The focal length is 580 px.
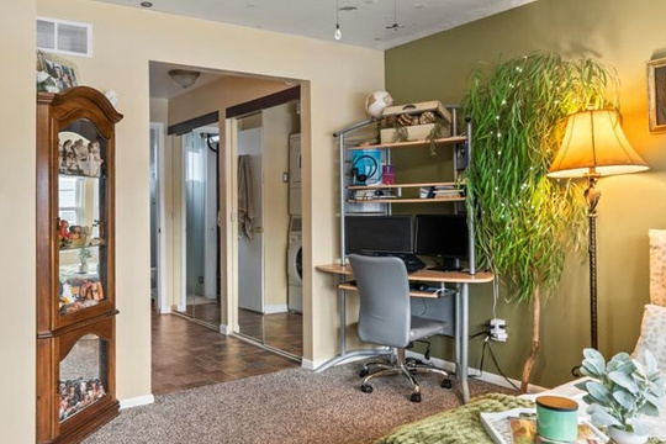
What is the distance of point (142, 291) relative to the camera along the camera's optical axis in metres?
3.52

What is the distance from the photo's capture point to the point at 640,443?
1.43 meters

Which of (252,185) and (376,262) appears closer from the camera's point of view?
(376,262)

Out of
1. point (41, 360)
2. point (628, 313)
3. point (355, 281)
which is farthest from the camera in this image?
point (355, 281)

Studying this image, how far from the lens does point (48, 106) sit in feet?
8.79

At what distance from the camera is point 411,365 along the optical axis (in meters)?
4.06

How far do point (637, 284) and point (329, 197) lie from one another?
2.09m

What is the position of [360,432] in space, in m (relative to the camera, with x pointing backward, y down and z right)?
(-3.15, 1.09, 0.13)

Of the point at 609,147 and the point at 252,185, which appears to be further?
the point at 252,185

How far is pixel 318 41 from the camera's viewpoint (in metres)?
4.26

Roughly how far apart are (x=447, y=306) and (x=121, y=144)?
2.41 meters

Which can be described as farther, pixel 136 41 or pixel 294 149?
pixel 294 149

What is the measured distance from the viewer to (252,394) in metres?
3.70

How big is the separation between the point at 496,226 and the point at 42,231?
8.18ft

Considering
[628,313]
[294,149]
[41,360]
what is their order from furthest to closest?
1. [294,149]
2. [628,313]
3. [41,360]

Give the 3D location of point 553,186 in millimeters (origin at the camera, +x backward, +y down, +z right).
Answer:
(-3447, -212, 1236)

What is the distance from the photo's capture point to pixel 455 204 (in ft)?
13.6

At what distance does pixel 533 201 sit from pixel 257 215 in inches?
131

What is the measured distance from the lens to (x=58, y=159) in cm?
277

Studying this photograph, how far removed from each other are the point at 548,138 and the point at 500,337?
1.26 m

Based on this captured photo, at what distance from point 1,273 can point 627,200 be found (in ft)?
10.4

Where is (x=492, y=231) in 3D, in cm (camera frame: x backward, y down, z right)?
(-356, 4, 93)

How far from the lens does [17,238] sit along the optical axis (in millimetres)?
2574
